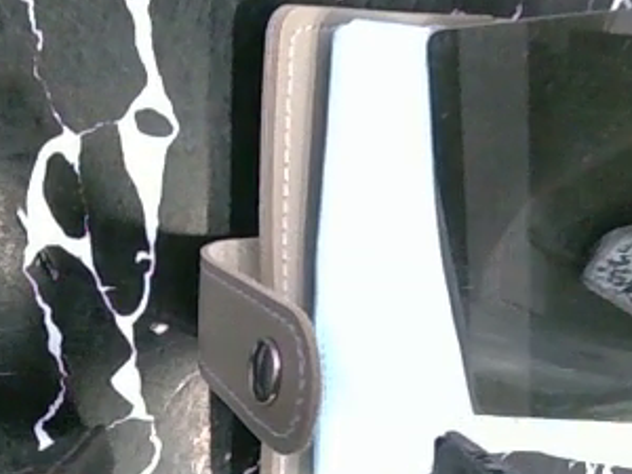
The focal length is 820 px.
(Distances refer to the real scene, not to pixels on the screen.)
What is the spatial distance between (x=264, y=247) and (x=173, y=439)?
43 millimetres

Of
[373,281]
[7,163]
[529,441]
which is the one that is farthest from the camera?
[529,441]

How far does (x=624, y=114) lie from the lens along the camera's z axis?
0.17 meters

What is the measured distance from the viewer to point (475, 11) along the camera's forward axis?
0.581ft

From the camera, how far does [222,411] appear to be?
16.4cm

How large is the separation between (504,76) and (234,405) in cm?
8.3

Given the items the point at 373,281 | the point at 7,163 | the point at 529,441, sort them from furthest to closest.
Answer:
the point at 529,441 → the point at 373,281 → the point at 7,163

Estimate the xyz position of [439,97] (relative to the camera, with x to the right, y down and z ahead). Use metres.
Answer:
(0.024, -0.027, 0.167)

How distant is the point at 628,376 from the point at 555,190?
0.145ft

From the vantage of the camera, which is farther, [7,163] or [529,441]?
[529,441]

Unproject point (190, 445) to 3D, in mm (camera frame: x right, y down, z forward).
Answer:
(-25, 42, 162)

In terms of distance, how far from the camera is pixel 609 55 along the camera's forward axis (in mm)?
166

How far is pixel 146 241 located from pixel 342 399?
0.05m

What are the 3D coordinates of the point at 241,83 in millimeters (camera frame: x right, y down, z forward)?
(-14, -27, 152)

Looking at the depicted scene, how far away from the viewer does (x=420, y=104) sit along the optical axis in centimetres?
16.7

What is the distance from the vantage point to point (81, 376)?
0.15 metres

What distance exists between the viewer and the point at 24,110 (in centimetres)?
13.2

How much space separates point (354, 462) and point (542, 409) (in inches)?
1.79

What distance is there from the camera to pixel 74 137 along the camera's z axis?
13.8 centimetres

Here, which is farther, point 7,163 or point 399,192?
point 399,192

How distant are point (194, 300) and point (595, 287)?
0.08 m

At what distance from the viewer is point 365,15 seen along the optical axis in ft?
0.51

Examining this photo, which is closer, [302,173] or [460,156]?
[302,173]
